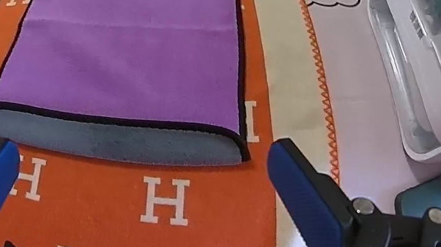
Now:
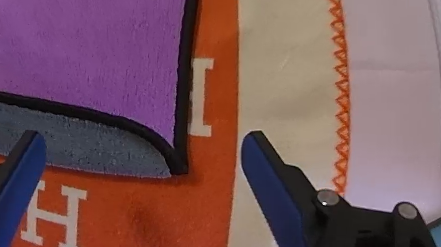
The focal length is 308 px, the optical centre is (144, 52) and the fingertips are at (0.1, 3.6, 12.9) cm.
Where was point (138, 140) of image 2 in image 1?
[225, 140]
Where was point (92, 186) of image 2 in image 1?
[193, 176]
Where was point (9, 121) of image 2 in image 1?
[143, 138]
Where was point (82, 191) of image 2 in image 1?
[186, 180]
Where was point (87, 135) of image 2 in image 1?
[195, 140]
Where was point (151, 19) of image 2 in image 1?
[221, 81]
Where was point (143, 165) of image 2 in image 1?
[227, 156]
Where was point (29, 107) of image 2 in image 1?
[159, 127]
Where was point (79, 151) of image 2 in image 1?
[189, 151]
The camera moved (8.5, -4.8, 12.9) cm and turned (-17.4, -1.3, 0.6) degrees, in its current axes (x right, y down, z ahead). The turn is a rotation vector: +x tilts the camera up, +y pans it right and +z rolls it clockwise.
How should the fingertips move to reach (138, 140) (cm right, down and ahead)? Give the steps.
In image 1: (225, 140)
Lens distortion: small
With the camera's turn undone = (225, 140) rotated by (17.4, 1.3, -0.6) degrees = (230, 44)
Parallax in y = 44 - 140 = -96 px
Pixels from centre = 44 - 52 = -8 px
Depth = (focal length * move down - pixels from centre * move ahead) / parallax = (308 * (-4.8) - (-8) * 12.9) / (-96) = (-1478.4 - (-103.2)) / (-96) = -1375.2 / (-96) = 14.3 cm
Right of the camera ~ -0.3 cm
Down from the camera ~ 4.3 cm
From the fingertips = (right, down, depth) - fingertips = (-0.3, 4.3, 14.3) - (0.1, 3.6, 12.9) = (-0.4, 0.7, 1.4) cm
Between the fingers? maybe
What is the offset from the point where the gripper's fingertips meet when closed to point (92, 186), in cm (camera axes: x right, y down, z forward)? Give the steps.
In image 1: (193, 176)
Lens distortion: large, but it has little effect on this depth
With the camera's turn undone = (193, 176) rotated by (17.4, 1.3, -0.6) degrees = (197, 76)
Parallax in y = 76 - 186 = -110 px
Pixels from centre = 76 - 52 = 24 px
Depth = (focal length * move down - pixels from centre * move ahead) / parallax = (308 * (-4.8) - 24 * 12.9) / (-110) = (-1478.4 - 309.6) / (-110) = -1788 / (-110) = 16.3 cm
Right of the camera ~ -2.9 cm
Down from the camera ~ 7.7 cm
From the fingertips = (right, down, depth) - fingertips = (-2.9, 7.7, 16.3) - (0.1, 3.6, 12.9) = (-3.0, 4.1, 3.4) cm
Between the fingers? no
